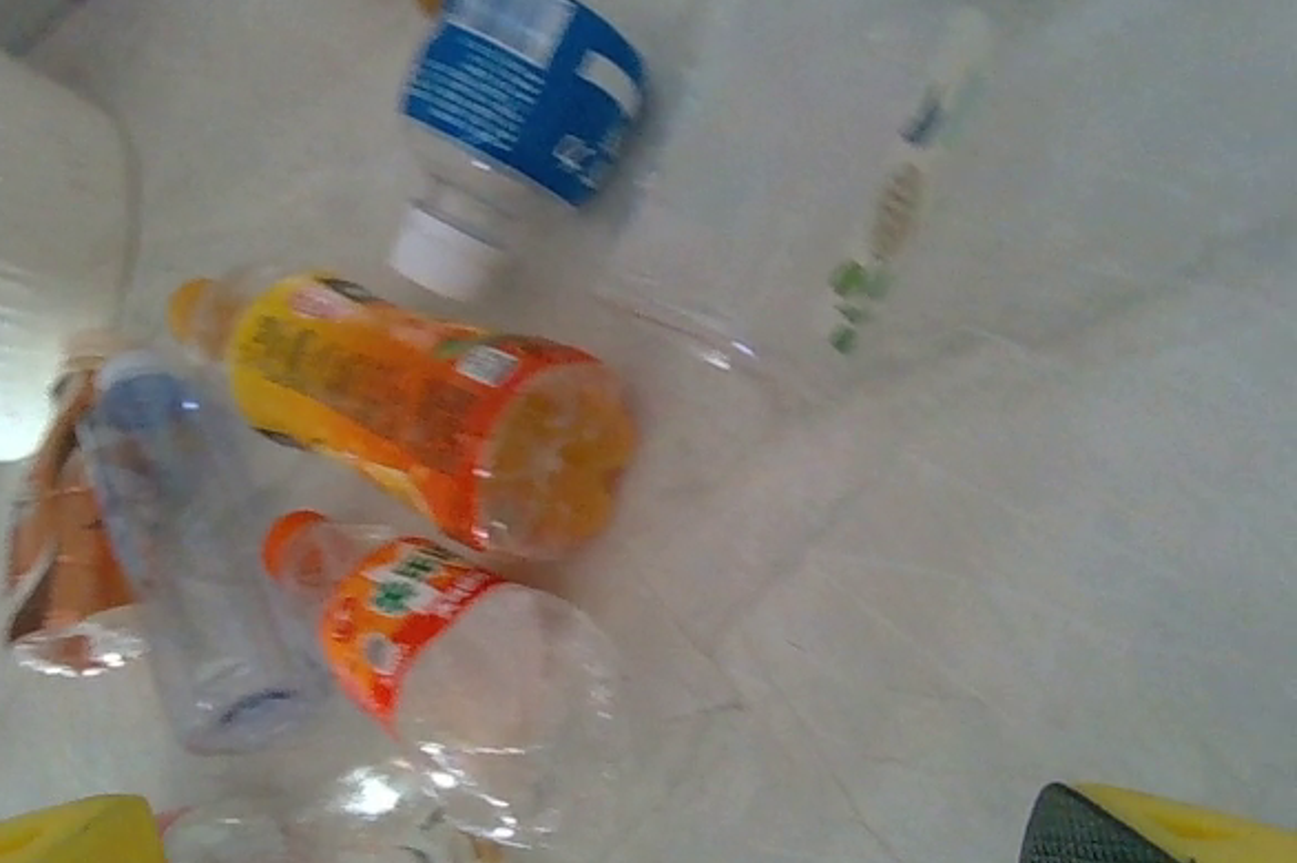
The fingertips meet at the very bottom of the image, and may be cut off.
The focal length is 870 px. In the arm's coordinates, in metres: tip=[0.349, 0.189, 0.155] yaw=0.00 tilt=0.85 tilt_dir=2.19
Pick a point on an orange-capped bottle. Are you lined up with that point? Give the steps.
Orange-capped bottle: pixel (448, 640)
Spot straight below the gripper: (919, 743)
Error right in the picture ≈ -0.107 m
Error up in the picture ≈ 0.027 m
Picture right, in the arm's axes = (cos(yaw), sin(yaw)) = (cos(0.00), sin(0.00)) = (1.000, 0.000)
Picture up, in the arm's axes = (-sin(yaw), cos(yaw)) = (0.000, 1.000)
Move = error right × picture right + error up × picture up = -0.107 × (1.000, 0.000) + 0.027 × (0.000, 1.000) = (-0.107, 0.027) m
Goal = tip + move = (0.349, 0.189) + (-0.107, 0.027) = (0.242, 0.216) m
Length of the move = √((-0.107)² + 0.027²) = 0.110 m
Lined up (within 0.02 m)? 0.110 ≥ 0.02, so no
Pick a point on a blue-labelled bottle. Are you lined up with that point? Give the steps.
Blue-labelled bottle: pixel (521, 76)
Spot straight below the gripper: (919, 743)
Error right in the picture ≈ -0.075 m
Error up in the picture ≈ 0.177 m
Picture right, in the arm's axes = (cos(yaw), sin(yaw)) = (cos(0.00), sin(0.00)) = (1.000, 0.000)
Picture up, in the arm's axes = (-sin(yaw), cos(yaw)) = (0.000, 1.000)
Move = error right × picture right + error up × picture up = -0.075 × (1.000, 0.000) + 0.177 × (0.000, 1.000) = (-0.075, 0.177) m
Goal = tip + move = (0.349, 0.189) + (-0.075, 0.177) = (0.274, 0.366) m
Length of the move = √((-0.075)² + 0.177²) = 0.192 m
Lined up (within 0.02 m)? 0.192 ≥ 0.02, so no
